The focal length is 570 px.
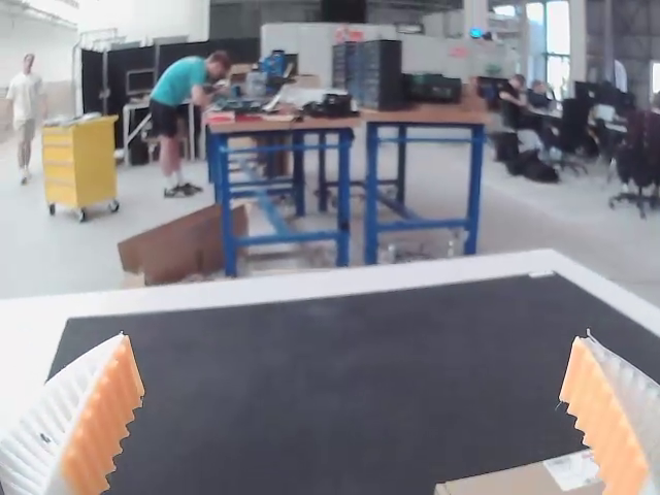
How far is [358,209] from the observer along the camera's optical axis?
4190 millimetres

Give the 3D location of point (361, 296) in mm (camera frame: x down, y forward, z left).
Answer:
(69, 1032, -10)

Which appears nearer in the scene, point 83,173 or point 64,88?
point 83,173

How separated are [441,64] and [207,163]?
4.446 meters

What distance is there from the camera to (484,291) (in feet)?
3.474

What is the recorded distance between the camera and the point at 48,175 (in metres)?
4.253

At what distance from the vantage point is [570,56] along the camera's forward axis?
702.8cm

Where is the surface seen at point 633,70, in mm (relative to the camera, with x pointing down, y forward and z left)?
(-2392, 6072, -3549)

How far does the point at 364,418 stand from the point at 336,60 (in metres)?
3.131

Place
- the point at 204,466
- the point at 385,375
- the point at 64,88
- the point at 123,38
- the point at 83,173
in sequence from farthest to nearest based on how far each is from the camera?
the point at 123,38 → the point at 64,88 → the point at 83,173 → the point at 385,375 → the point at 204,466

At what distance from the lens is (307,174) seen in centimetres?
524.4

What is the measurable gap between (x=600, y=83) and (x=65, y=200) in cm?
648.6

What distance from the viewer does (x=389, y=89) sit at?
114.99 inches

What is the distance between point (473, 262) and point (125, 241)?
6.794ft

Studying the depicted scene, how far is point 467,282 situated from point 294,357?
1.429ft

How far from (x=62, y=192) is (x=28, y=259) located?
105.5cm

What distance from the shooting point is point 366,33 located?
800.9cm

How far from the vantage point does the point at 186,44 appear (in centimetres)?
751.7

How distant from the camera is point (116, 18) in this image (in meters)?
7.551

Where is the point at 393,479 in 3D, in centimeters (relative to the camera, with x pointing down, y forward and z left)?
(23.1, 55.5, -3.9)

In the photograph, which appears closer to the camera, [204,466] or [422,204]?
[204,466]

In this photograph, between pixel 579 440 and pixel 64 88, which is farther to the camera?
pixel 64 88

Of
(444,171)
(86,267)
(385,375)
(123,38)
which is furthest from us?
(123,38)
